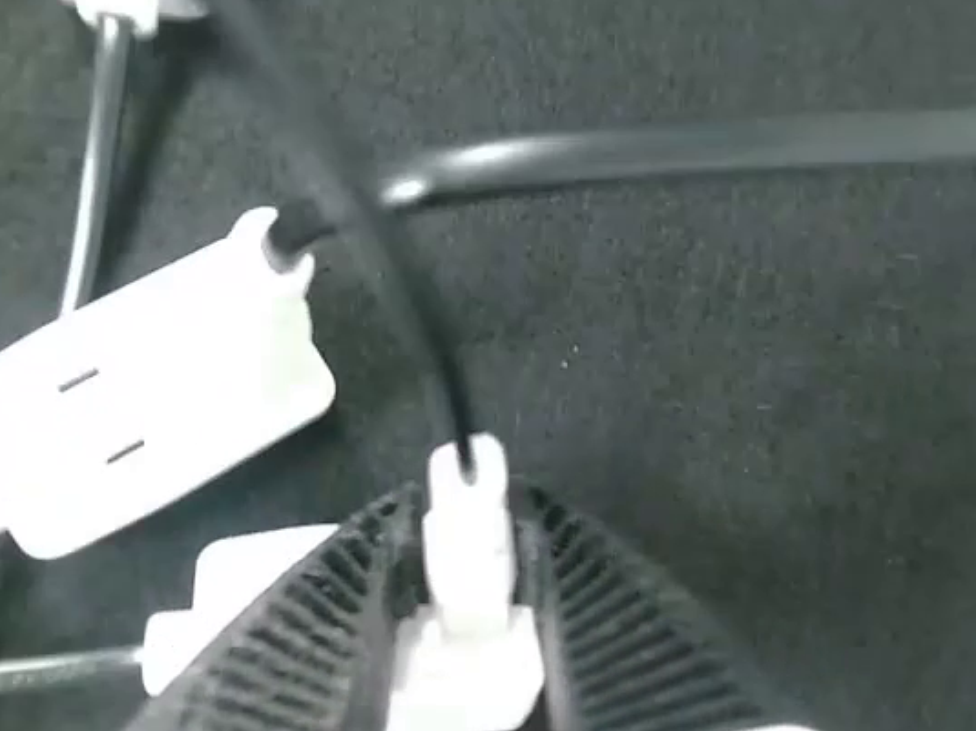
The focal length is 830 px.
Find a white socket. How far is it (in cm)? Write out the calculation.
Position in the image: (143, 403)
Opposite edges: (81, 309), (185, 493)
Span in pixels = √((185 − 81)² + (493 − 309)²) = 211 px
True span ≈ 3.0 cm
Depth = focal length × true span ÷ span in pixels = 830 × 3.0 ÷ 211 = 11.8 cm
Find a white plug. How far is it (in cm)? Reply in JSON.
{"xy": [469, 571], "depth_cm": 11.5}
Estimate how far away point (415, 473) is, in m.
0.144
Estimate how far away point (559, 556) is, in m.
0.113
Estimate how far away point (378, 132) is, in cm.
15.0
